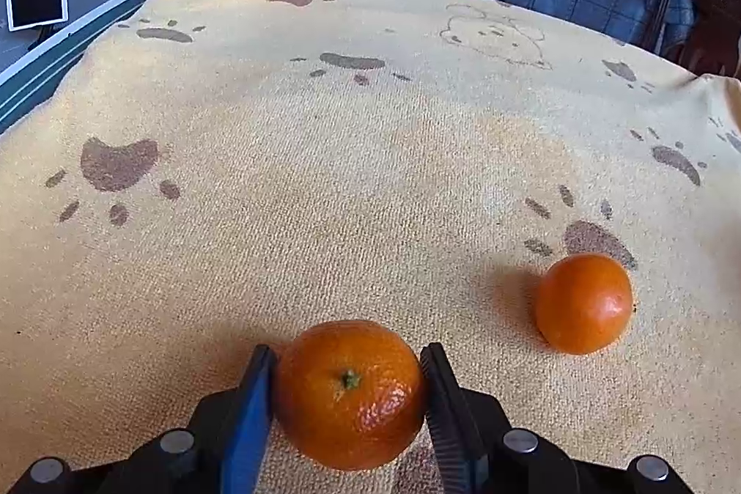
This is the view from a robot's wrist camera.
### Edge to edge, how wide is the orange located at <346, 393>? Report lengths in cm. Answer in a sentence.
The orange located at <346, 393> is approximately 3.7 centimeters in width.

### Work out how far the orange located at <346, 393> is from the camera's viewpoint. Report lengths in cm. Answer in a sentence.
Along the camera's viewing axis, the orange located at <346, 393> is 9.9 centimeters out.

